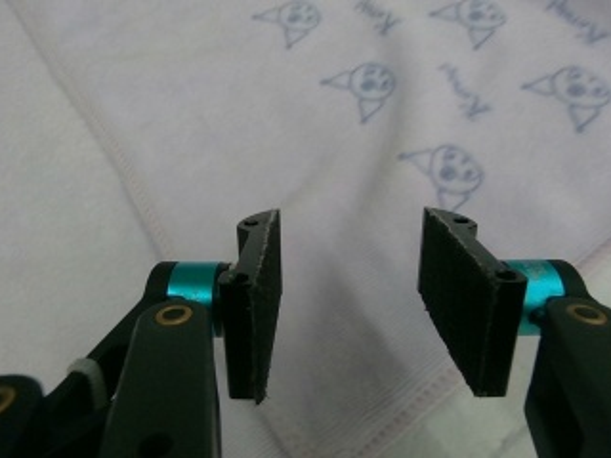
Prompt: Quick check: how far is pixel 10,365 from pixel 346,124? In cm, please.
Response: 17.7

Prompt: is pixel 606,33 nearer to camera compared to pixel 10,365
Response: no

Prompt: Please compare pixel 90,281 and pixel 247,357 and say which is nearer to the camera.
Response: pixel 247,357

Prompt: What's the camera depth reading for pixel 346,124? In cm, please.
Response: 19.9

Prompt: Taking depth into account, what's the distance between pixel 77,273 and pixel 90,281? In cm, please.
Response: 0.8

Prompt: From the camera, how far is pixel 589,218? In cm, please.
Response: 16.7

